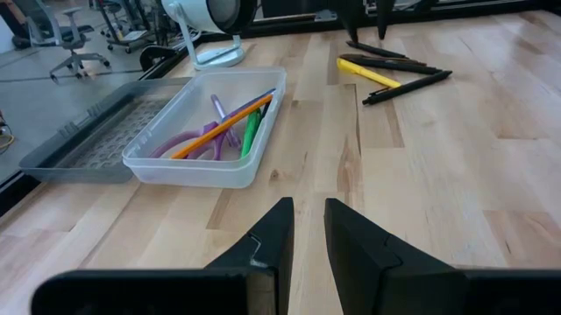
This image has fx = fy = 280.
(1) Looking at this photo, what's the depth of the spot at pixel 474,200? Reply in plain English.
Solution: The spot at pixel 474,200 sits about 22.6cm away.
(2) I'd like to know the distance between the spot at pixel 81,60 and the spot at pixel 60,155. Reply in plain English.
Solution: Estimated: 360.5cm.
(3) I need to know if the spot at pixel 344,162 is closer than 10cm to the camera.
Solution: Nope
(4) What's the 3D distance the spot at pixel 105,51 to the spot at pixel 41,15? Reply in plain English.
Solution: Looks like 79.8cm.
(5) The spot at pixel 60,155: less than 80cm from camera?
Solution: Yep
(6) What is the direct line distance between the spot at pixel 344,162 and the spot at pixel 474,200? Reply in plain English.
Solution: About 11.2cm apart.
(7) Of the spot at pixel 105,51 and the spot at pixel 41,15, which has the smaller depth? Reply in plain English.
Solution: The spot at pixel 41,15 is nearer the lens.
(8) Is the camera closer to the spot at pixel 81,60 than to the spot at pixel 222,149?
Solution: Nope
